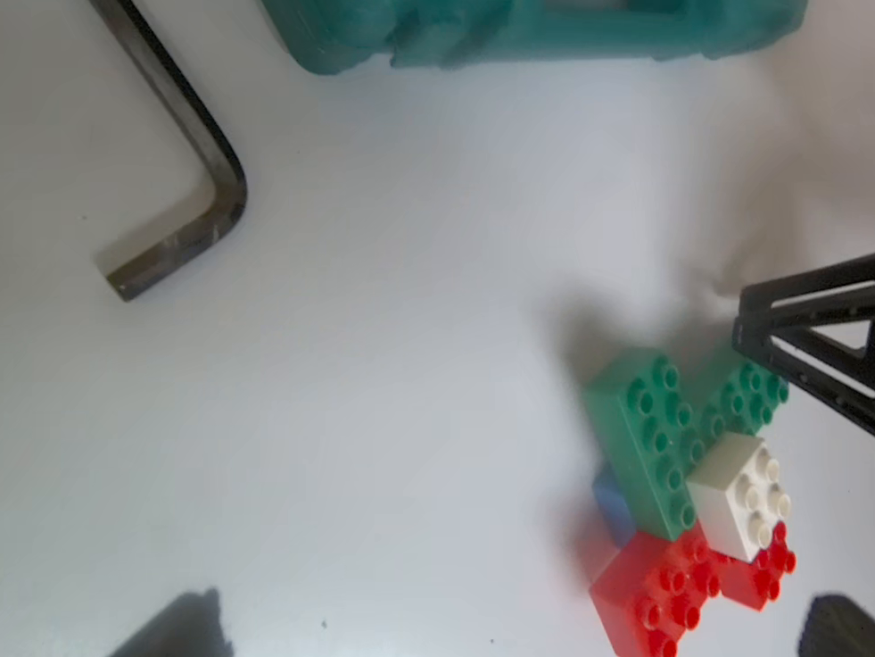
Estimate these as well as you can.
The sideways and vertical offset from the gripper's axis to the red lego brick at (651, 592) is 2.1 inches right and 4.5 inches down.
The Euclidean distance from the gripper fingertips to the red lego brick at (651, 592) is 6.1 inches.
